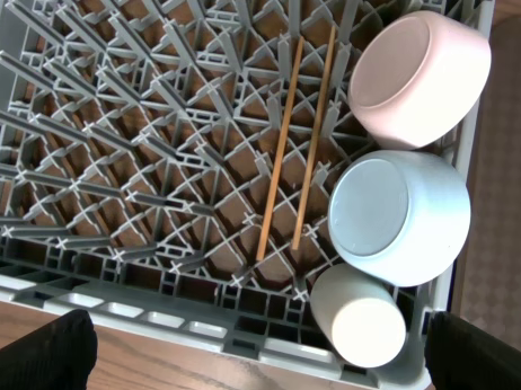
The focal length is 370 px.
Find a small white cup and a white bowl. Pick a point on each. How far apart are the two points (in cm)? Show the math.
Small white cup: pixel (356, 313), depth ≈ 28.1 cm
White bowl: pixel (399, 210), depth ≈ 27.2 cm
Difference across the image ≈ 8.5 cm
Depth difference = 28.1 - 27.2 = 0.9 cm
Straight-line distance = √(difference across the image² + depth difference²) = √(8.5² + 0.9²) = 8.5 cm
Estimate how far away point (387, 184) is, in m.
0.286
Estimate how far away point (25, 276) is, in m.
0.381
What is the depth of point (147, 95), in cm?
40.8
